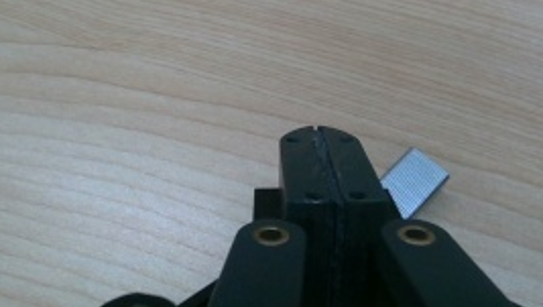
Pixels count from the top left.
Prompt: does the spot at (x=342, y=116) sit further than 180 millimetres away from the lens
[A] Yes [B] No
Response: B

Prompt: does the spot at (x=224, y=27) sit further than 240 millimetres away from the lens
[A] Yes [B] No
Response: B

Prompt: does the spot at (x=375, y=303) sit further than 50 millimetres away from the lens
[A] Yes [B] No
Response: A

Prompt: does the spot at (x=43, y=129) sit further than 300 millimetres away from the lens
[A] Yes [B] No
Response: B

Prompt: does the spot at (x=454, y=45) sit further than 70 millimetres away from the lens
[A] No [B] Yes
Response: B

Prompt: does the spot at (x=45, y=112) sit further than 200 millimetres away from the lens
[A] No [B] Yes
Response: A

